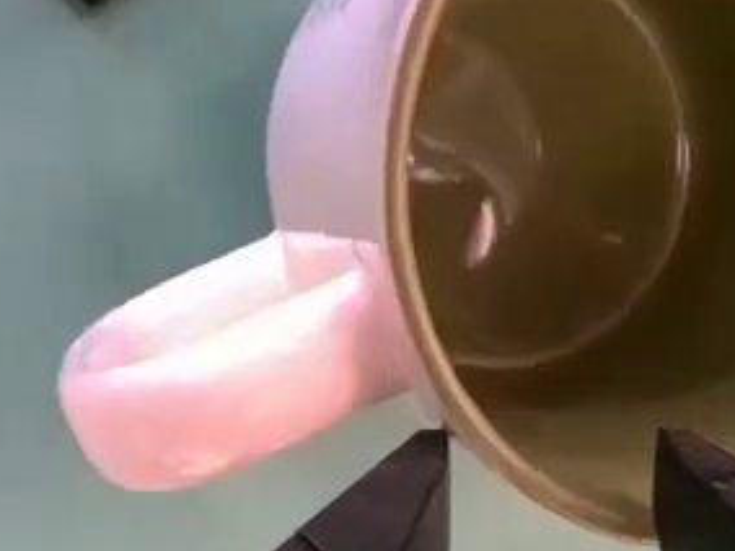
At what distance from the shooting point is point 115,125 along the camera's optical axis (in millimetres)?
174

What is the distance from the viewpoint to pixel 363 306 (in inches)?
4.05

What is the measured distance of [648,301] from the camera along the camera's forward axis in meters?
0.17

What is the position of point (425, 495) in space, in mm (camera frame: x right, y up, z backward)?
(6, -22, -82)

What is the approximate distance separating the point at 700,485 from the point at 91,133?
13.4 centimetres

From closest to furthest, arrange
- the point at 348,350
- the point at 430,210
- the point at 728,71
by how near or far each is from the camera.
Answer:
the point at 348,350, the point at 728,71, the point at 430,210

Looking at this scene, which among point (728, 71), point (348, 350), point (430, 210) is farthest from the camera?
point (430, 210)

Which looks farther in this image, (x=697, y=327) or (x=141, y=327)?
(x=697, y=327)

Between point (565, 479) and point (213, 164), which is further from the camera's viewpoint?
point (213, 164)

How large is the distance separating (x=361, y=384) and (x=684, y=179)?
0.326 ft

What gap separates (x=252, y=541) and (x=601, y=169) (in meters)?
0.11

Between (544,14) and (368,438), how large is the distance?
9.9 centimetres

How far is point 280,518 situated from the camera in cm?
19.0

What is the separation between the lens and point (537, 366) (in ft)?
0.57

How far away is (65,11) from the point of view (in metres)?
0.17

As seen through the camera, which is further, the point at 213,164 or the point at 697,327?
the point at 213,164

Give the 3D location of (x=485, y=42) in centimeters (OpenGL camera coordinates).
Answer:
(2.4, 4.6, -16.9)

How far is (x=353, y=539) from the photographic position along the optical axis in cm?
7.3

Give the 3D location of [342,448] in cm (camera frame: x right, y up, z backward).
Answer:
(-0.5, -3.9, -19.1)

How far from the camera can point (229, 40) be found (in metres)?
0.18

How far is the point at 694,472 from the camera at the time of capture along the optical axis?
87 mm
